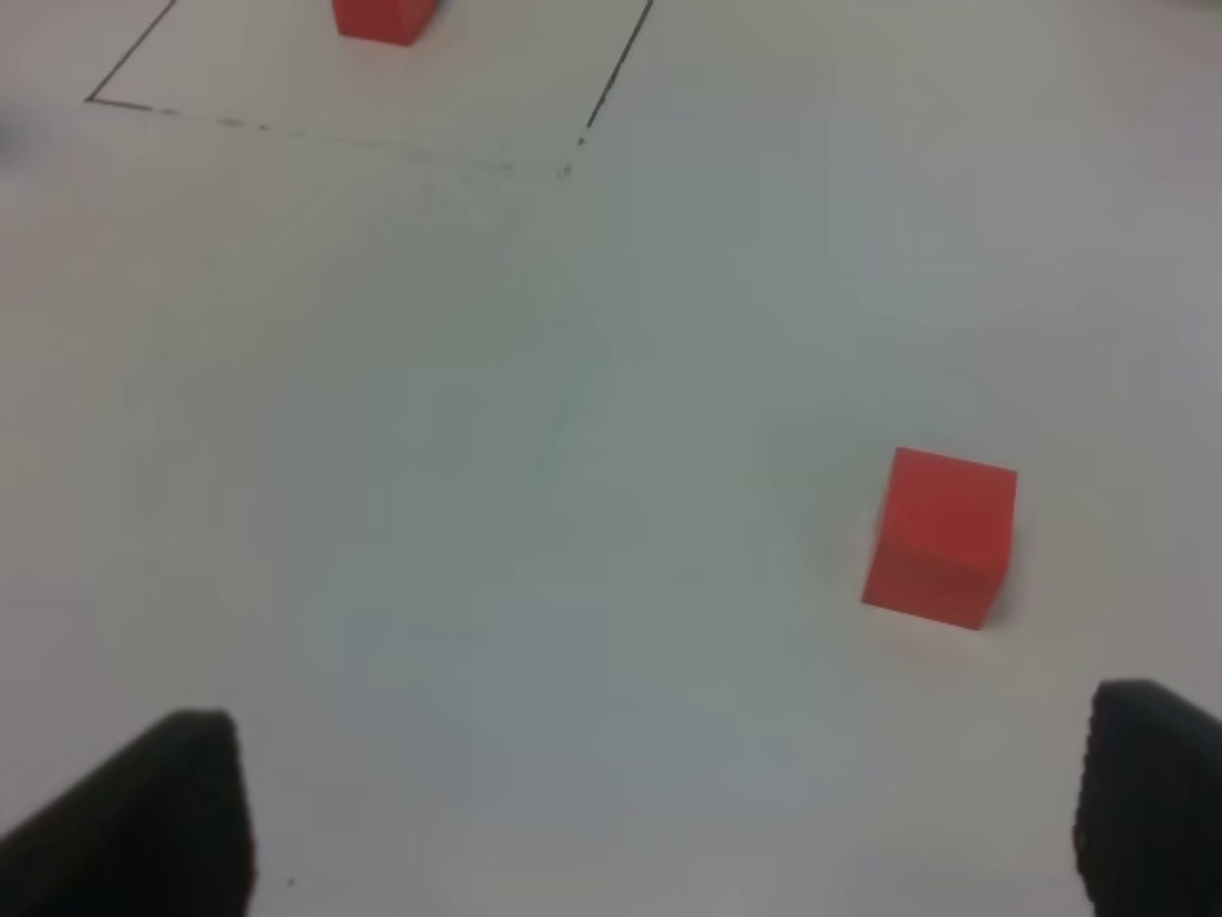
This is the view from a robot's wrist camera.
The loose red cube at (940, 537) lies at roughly 14.8 inches from the camera.
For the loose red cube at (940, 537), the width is 1.6 inches.
